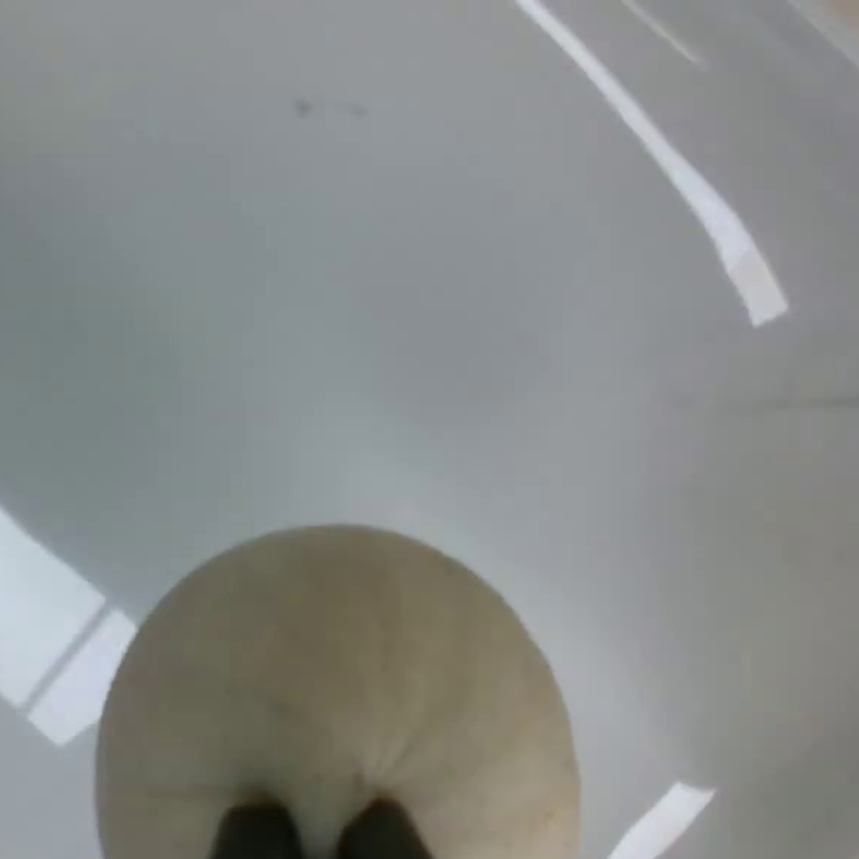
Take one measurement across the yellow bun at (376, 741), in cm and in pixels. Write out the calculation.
Real size ≈ 4.6 cm
Edges: (98, 739), (572, 744)
Apparent size = √((572 - 98)² + (744 - 739)²) = 474 px
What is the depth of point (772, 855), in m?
0.18
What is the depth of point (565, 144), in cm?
16.8
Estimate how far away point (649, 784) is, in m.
0.18
